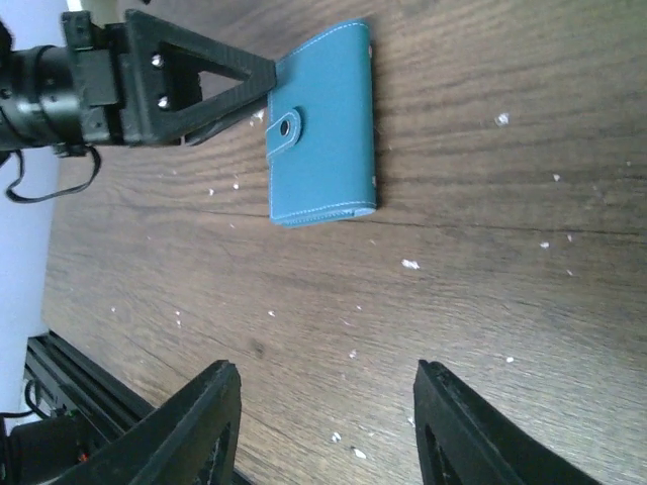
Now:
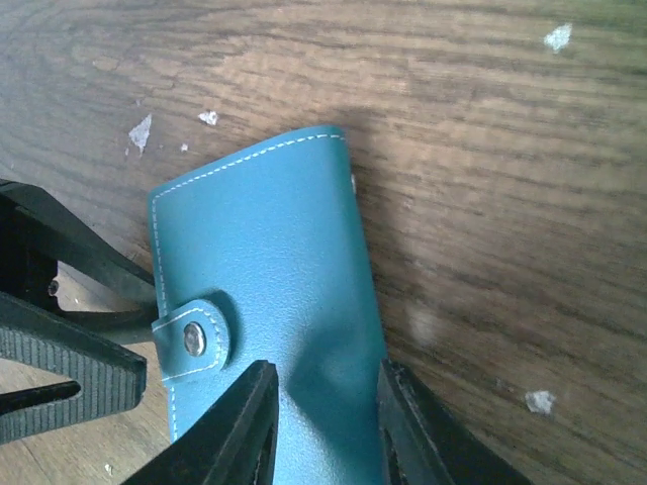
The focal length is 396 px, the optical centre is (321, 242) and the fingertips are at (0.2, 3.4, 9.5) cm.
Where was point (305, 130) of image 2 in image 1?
[347, 21]
